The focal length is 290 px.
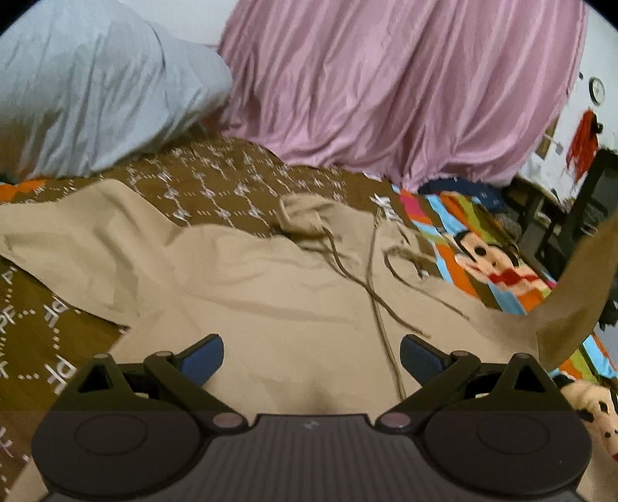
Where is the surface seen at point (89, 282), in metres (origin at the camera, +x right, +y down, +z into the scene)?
(-0.237, 0.015, 0.235)

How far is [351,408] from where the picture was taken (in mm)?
226

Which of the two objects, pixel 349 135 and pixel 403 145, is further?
pixel 403 145

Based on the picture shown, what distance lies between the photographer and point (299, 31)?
849 millimetres

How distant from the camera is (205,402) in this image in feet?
0.217

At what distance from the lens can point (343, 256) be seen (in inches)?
16.52

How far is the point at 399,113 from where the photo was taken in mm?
1070

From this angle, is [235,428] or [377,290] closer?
[235,428]

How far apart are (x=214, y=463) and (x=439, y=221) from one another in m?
0.977

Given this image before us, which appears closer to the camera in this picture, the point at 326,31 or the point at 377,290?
the point at 377,290

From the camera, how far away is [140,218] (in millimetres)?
307

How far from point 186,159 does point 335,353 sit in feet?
1.989

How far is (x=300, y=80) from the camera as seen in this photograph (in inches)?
37.09

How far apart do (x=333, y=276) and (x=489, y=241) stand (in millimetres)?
700

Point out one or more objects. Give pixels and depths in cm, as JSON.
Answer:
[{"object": "large beige hooded garment", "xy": [247, 285], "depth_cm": 32.3}, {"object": "colourful cartoon blanket", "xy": [486, 254], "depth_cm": 72.3}, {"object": "pink curtain", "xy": [406, 89], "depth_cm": 100.5}, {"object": "brown patterned bedspread", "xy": [216, 181], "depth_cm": 56.3}]

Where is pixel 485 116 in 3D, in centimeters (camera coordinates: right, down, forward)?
(85.1, -74.8, 107.1)

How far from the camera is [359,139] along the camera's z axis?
106.0 centimetres

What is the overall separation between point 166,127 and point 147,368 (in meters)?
0.692
